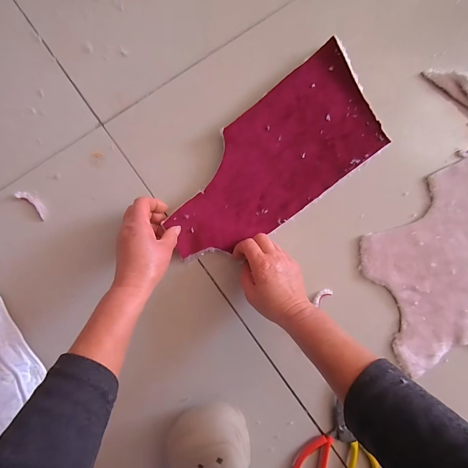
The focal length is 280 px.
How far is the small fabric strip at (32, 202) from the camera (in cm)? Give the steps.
Edges: (14, 192), (45, 219)
Real size ≈ 5.5 cm
Size in pixels = √((45 − 14)² + (219 − 192)²) = 41 px
Distance = focal length × real size ÷ size in pixels = 280 × 5.5 ÷ 41 = 37.6 cm
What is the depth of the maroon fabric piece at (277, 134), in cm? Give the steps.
Edges: (164, 226), (357, 80)
Real size ≈ 34.2 cm
Size in pixels = √((357 − 164)² + (226 − 80)²) = 242 px
Distance = focal length × real size ÷ size in pixels = 280 × 34.2 ÷ 242 = 39.6 cm
